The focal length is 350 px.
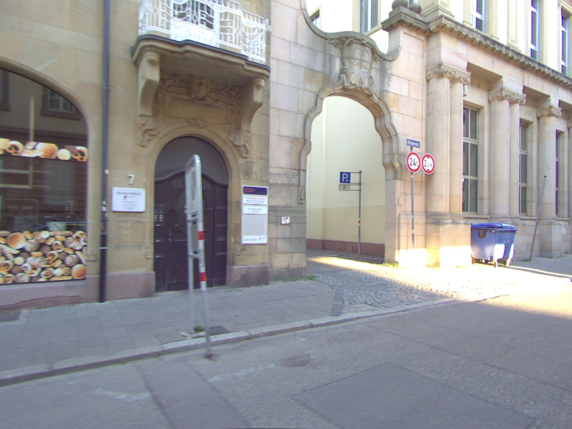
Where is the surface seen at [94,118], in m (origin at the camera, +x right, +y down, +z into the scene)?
(-3.27, -1.58, 5.86)

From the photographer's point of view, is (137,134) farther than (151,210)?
No

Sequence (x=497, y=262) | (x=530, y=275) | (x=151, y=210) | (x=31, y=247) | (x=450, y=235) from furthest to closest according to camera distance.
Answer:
(x=497, y=262)
(x=450, y=235)
(x=530, y=275)
(x=151, y=210)
(x=31, y=247)

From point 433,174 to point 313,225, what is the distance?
588cm

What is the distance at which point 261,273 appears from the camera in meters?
7.57

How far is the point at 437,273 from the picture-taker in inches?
388

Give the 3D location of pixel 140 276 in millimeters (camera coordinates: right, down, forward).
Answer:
(-2603, 1065, 6149)

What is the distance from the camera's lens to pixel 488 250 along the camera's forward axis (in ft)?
38.1

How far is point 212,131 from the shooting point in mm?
7048

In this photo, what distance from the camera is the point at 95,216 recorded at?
19.0 ft

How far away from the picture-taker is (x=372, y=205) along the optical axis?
1303cm

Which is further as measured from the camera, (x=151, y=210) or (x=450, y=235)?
(x=450, y=235)

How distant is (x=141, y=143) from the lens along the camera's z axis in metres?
6.22

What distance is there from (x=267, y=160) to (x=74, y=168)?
6029mm

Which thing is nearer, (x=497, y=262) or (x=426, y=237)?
(x=426, y=237)

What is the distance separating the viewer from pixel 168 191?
6838mm

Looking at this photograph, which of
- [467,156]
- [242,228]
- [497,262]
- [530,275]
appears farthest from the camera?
[467,156]

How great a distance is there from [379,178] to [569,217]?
10618 mm

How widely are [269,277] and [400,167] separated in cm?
550

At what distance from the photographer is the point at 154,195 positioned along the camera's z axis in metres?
6.65

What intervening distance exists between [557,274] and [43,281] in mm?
12652

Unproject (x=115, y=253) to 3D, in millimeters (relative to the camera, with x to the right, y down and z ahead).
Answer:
(-2972, 656, 5957)

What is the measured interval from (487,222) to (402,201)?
3061mm
